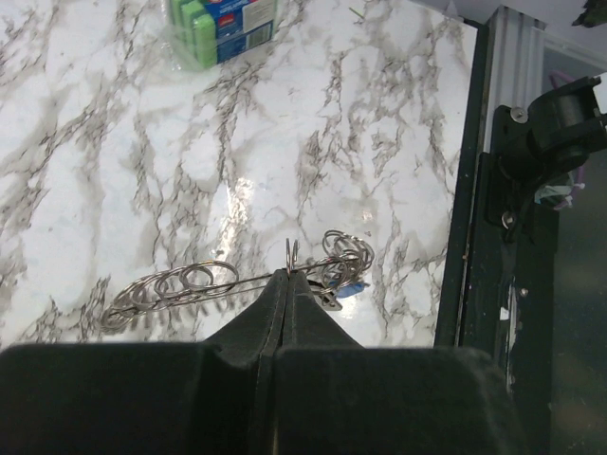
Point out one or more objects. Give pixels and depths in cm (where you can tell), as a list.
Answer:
- blue key (352, 289): 44.3 cm
- keyring (209, 282)
- green packet (220, 19): 43.5 cm

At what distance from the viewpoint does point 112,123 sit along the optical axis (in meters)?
0.45

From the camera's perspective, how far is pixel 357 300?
0.44m

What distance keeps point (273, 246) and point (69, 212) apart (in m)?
0.23

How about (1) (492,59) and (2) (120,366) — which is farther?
(1) (492,59)

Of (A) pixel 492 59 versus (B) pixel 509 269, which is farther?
(A) pixel 492 59

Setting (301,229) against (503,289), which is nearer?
(301,229)

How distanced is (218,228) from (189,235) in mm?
34

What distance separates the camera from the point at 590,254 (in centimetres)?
52.7

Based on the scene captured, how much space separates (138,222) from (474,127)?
19.24 inches

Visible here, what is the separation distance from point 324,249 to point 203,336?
170 mm

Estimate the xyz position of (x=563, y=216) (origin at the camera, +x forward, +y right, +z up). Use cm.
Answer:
(53.7, 37.7, 2.3)

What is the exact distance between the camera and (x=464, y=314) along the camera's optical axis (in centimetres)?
46.8

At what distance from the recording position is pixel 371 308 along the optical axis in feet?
1.45

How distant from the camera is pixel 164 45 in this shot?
0.49 metres

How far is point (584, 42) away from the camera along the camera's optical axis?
25.34 inches

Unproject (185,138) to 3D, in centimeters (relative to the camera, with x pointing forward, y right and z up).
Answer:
(45.8, -14.9, 11.5)

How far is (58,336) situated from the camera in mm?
369
